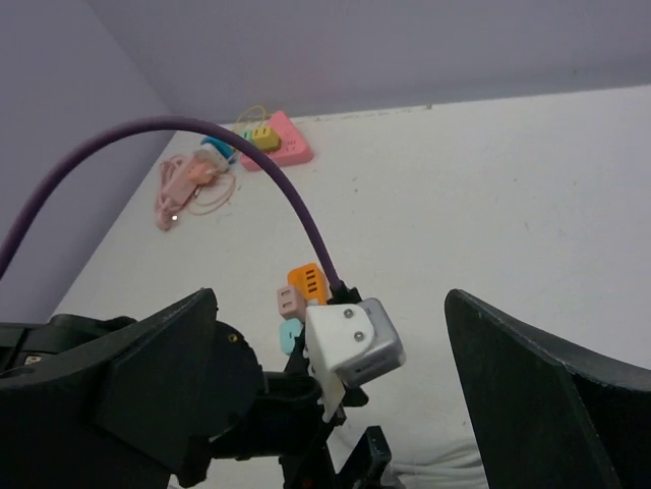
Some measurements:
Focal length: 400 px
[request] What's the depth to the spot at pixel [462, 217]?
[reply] about 22.6 inches
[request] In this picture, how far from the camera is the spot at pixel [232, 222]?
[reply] about 29.4 inches
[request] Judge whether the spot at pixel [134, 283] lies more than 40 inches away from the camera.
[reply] no
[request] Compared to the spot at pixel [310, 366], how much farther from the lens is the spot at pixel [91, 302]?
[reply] about 19.7 inches
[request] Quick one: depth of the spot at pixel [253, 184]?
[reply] about 30.9 inches
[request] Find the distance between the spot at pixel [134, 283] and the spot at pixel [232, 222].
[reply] about 8.6 inches
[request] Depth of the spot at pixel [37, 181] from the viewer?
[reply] about 30.6 inches
